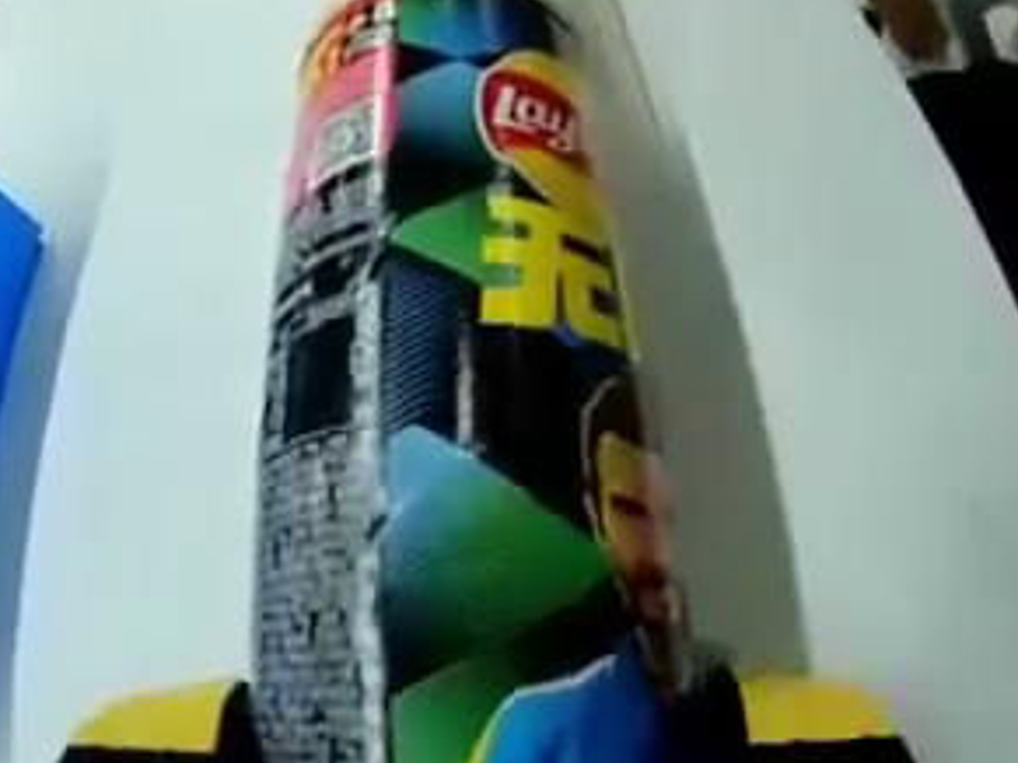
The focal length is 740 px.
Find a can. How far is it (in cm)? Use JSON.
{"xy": [477, 687], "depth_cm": 7.6}
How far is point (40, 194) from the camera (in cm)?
30.1
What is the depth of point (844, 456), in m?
0.134
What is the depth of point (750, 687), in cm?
8.8
